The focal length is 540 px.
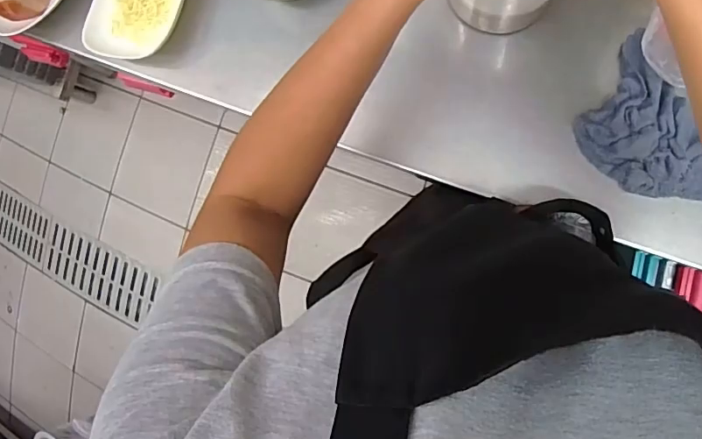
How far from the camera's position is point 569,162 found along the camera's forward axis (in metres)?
0.61

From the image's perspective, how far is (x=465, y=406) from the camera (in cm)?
20.8

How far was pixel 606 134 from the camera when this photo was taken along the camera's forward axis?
54.9 centimetres

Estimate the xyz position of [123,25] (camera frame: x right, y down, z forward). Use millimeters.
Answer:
(-321, -246, 650)

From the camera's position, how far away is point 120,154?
60.86 inches

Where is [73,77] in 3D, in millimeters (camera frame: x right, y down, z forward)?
(-840, -382, 1395)

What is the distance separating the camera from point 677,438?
181mm

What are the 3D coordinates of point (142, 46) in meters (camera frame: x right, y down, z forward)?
(-0.284, -0.213, 0.646)

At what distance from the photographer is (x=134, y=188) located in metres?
1.53

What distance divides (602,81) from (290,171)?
1.468 ft

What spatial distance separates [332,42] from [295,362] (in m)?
0.23

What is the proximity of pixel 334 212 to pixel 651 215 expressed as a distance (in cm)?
96.2

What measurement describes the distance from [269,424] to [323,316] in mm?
67

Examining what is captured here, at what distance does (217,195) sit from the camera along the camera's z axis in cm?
37.7

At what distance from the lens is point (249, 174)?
37.4 centimetres

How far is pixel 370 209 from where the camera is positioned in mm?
1439
